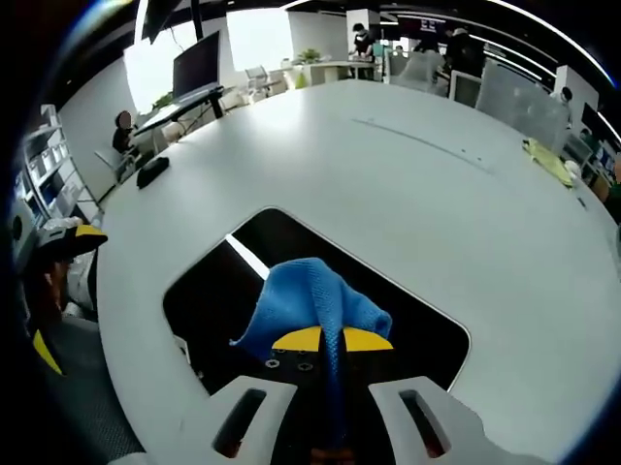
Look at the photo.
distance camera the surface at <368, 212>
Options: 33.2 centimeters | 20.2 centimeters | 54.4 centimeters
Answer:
20.2 centimeters
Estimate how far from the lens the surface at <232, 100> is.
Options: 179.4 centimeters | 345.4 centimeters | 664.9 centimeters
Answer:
345.4 centimeters
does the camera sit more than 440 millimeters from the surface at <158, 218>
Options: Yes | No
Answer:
No
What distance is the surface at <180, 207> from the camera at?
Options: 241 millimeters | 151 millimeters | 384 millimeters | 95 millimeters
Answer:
241 millimeters
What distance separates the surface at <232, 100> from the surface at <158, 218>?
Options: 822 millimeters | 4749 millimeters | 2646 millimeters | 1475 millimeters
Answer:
4749 millimeters
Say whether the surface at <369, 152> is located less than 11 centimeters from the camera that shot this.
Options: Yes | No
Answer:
No
